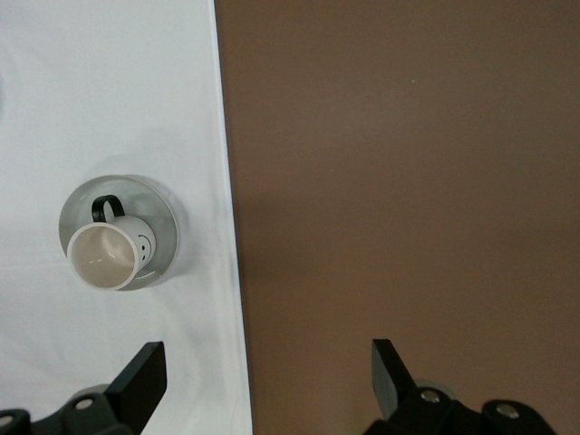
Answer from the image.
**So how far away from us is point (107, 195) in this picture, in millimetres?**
519

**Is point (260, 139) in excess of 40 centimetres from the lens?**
Yes.

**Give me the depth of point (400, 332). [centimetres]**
58.3

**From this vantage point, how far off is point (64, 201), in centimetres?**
55.1

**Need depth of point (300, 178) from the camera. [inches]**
21.2

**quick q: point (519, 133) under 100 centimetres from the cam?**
Yes.

